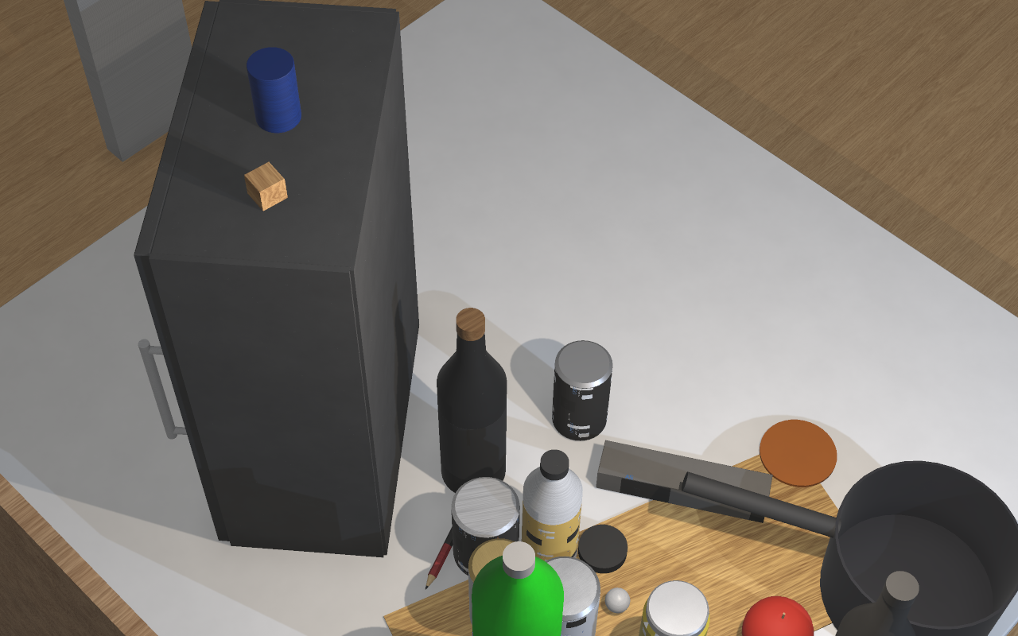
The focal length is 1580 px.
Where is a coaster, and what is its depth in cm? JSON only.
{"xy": [798, 453], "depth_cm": 186.3}
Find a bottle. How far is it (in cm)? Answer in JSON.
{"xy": [472, 407], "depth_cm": 167.9}
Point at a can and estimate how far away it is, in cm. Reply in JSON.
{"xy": [483, 516], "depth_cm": 169.1}
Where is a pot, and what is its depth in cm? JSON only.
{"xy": [907, 535], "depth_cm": 180.1}
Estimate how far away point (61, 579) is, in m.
1.468
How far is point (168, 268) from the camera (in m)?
1.374
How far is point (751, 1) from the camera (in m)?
3.254
